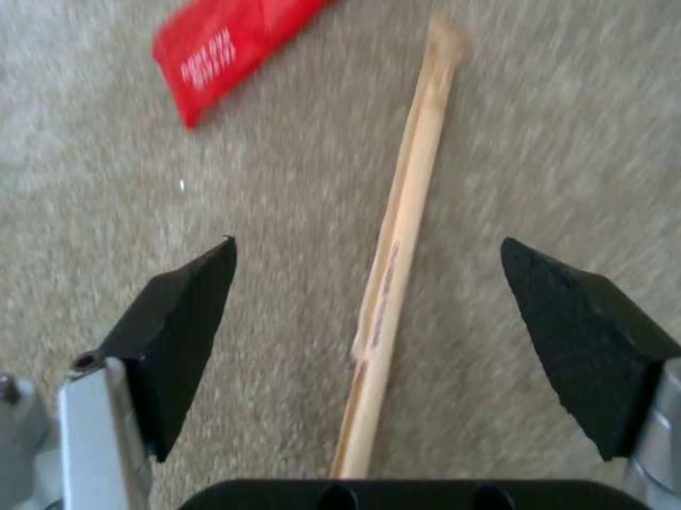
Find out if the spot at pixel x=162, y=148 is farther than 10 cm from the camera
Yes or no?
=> yes
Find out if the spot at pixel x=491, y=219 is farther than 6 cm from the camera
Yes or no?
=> yes
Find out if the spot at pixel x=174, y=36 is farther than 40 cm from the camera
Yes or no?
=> no
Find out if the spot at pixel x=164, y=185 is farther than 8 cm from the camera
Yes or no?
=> yes
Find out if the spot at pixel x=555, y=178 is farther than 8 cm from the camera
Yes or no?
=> yes
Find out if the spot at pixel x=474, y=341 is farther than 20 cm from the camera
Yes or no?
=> no
